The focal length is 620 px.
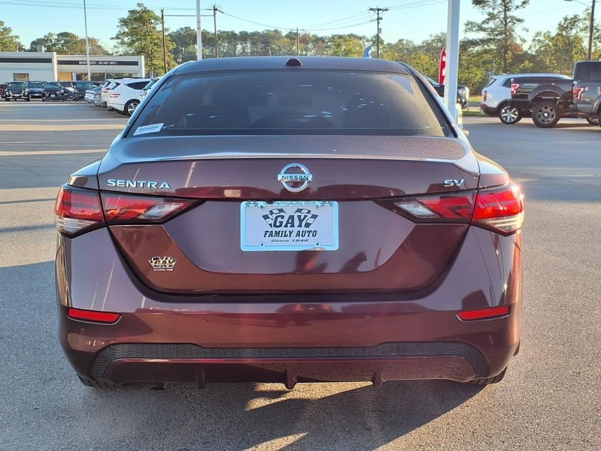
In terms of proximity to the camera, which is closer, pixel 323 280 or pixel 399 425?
pixel 323 280

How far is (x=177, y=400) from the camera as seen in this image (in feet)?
10.0

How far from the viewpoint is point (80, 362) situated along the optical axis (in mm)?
2422

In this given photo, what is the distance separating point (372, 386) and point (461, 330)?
1.00m

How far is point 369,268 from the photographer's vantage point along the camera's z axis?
2285 millimetres

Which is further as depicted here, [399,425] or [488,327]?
[399,425]

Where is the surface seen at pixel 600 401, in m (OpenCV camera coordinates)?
(1.46, 0.86, 3.02)

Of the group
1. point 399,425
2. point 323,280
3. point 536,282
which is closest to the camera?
point 323,280

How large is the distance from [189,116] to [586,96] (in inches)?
755

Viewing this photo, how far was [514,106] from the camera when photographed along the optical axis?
77.7ft

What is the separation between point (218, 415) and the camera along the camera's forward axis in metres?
2.90

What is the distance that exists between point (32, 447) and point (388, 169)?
189 centimetres

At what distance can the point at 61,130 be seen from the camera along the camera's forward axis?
20484 millimetres

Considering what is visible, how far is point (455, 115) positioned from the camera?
9680 millimetres

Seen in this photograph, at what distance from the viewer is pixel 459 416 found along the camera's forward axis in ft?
9.45

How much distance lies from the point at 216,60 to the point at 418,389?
7.10 ft

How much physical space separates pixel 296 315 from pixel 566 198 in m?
7.34

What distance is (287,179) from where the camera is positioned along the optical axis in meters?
2.25

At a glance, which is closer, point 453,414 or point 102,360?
point 102,360

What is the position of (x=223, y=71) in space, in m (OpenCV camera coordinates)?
(-0.43, -0.86, 3.46)

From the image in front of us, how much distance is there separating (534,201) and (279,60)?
576 centimetres

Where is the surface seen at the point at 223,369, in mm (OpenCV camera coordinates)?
(-288, 535, 2309)

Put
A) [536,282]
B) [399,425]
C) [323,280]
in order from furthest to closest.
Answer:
1. [536,282]
2. [399,425]
3. [323,280]
